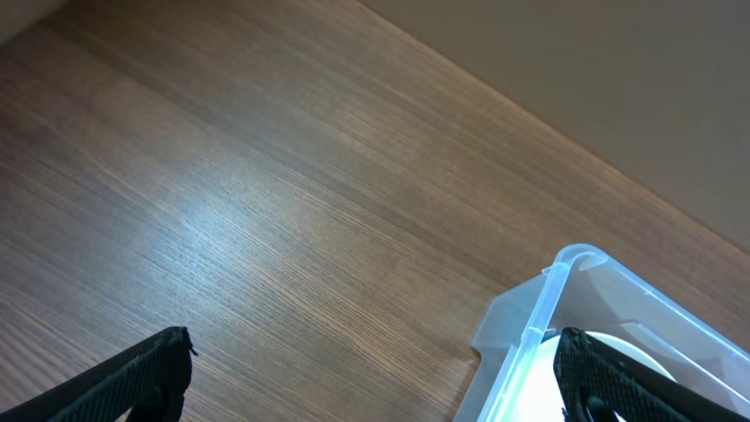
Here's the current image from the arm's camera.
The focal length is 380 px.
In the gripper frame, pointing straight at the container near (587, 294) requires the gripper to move down.
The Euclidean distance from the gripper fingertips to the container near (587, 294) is 30.1 centimeters.
